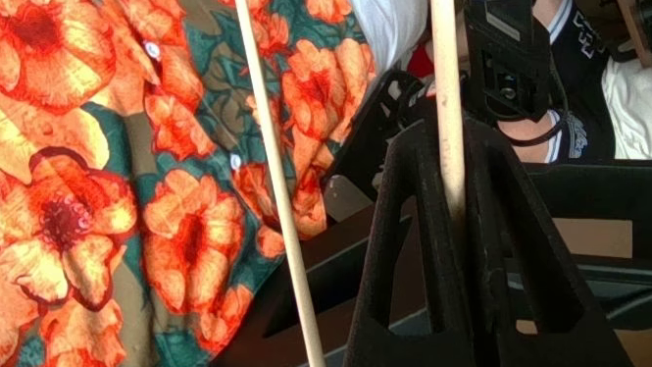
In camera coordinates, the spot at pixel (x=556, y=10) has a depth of 142 cm.
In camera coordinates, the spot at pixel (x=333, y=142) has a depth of 65 cm.
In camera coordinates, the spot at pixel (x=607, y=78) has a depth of 144 cm.
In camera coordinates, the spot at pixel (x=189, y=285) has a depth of 49 cm.
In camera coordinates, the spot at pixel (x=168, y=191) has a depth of 48 cm.
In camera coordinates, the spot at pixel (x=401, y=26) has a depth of 80 cm.
